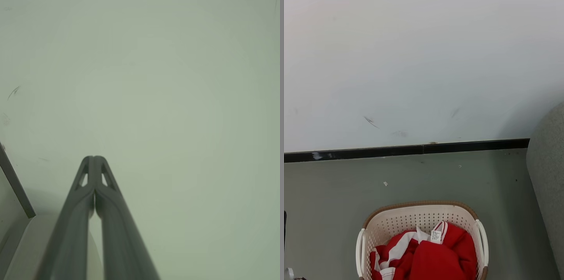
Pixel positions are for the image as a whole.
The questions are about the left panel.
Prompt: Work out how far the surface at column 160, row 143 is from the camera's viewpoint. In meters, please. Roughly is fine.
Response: 0.63

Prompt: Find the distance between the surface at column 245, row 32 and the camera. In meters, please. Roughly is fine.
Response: 0.47

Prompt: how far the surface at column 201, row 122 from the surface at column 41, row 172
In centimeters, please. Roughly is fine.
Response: 57

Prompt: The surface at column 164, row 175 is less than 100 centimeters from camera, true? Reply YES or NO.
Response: YES

